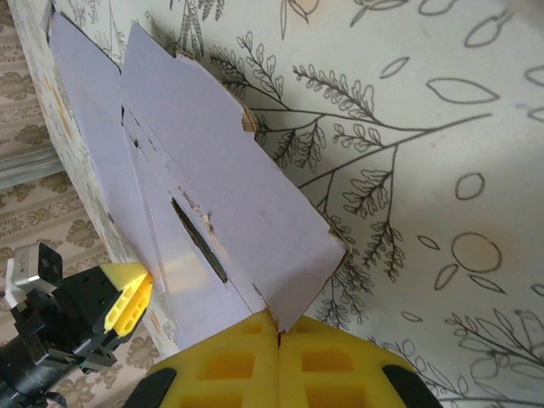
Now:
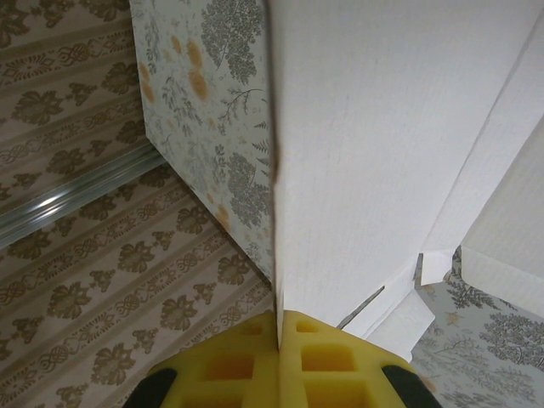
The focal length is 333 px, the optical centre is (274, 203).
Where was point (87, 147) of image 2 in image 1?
out of view
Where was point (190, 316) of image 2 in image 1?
hidden
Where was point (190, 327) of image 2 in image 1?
hidden
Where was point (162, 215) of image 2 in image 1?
[54, 222]
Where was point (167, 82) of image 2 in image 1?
[50, 107]
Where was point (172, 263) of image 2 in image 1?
hidden
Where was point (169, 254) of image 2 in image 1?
hidden
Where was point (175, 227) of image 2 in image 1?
[64, 237]
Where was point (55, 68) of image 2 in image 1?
out of view
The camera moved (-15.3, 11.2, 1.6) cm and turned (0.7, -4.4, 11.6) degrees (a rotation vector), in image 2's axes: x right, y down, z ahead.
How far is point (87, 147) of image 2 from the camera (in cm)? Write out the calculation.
Same point in image 1: out of view, so can't triangulate
Depth ≈ 62.9 cm
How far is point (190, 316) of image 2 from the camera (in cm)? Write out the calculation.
Same point in image 1: hidden, so can't triangulate
Depth ≈ 63.7 cm
